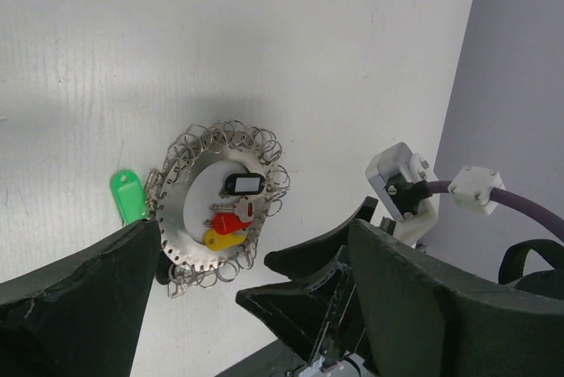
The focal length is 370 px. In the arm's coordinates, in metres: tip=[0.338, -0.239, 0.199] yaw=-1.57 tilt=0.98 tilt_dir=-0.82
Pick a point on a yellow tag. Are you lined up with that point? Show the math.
Yellow tag: pixel (217, 241)
Where the gripper would land if lowered vertically: (80, 162)
Offset right in the image ≈ 0.115 m
Offset up in the image ≈ -0.096 m
Image right, in the arm's axes = (cos(yaw), sin(yaw)) = (cos(-1.57), sin(-1.57)) = (0.001, -1.000)
Image up, in the arm's axes = (-sin(yaw), cos(yaw)) = (1.000, 0.001)
Move = offset right × image right + offset up × image up = 0.115 × (0.001, -1.000) + (-0.096) × (1.000, 0.001) = (-0.096, -0.115) m
Goal = tip + move = (0.338, -0.239) + (-0.096, -0.115) = (0.242, -0.354) m
Distance to move = √((-0.096)² + (-0.115)²) = 0.150 m
Lined up (within 0.02 m)? 0.150 ≥ 0.02, so no
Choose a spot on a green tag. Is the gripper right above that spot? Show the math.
Green tag: pixel (126, 185)
Where the gripper would land if lowered vertically: (80, 162)
Offset right in the image ≈ 0.031 m
Offset up in the image ≈ -0.023 m
Image right, in the arm's axes = (cos(yaw), sin(yaw)) = (cos(-1.57), sin(-1.57)) = (0.001, -1.000)
Image up, in the arm's axes = (-sin(yaw), cos(yaw)) = (1.000, 0.001)
Move = offset right × image right + offset up × image up = 0.031 × (0.001, -1.000) + (-0.023) × (1.000, 0.001) = (-0.023, -0.031) m
Goal = tip + move = (0.338, -0.239) + (-0.023, -0.031) = (0.315, -0.270) m
Distance to move = √((-0.023)² + (-0.031)²) = 0.039 m
Lined up (within 0.02 m)? 0.039 ≥ 0.02, so no
